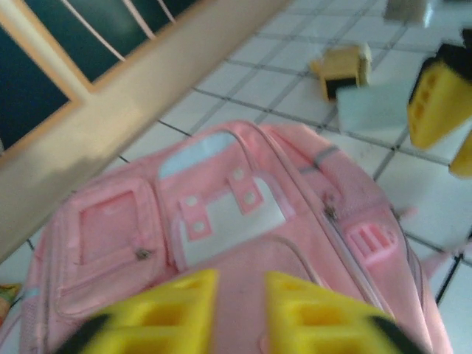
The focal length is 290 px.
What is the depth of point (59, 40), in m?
0.443
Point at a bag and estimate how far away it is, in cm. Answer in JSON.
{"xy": [245, 199], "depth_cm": 30.2}
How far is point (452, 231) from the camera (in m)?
0.271
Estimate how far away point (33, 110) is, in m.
0.451
